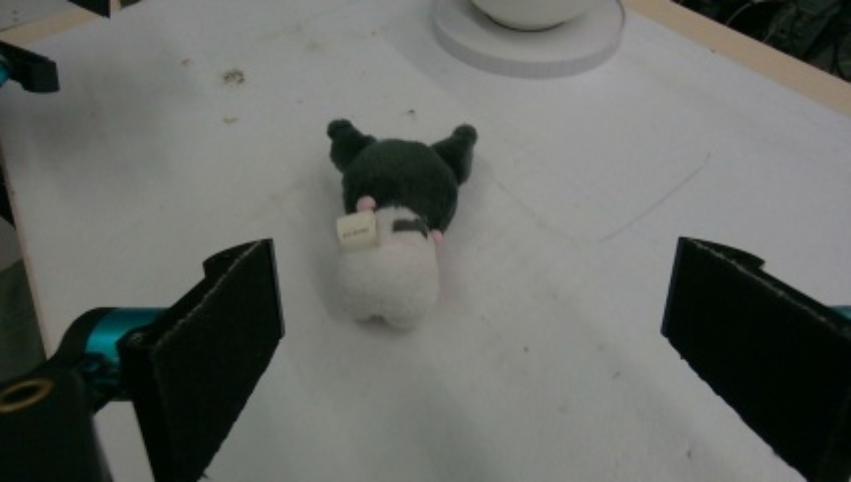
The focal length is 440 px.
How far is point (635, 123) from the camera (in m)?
0.312
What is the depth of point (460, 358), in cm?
21.7
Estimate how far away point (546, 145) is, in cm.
30.2
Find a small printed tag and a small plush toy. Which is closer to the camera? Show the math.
Small printed tag: at (356, 225), depth ≈ 19.2 cm
Small plush toy: at (402, 175), depth ≈ 21.9 cm
Depths: 19.2 < 21.9
Closer to the camera: small printed tag
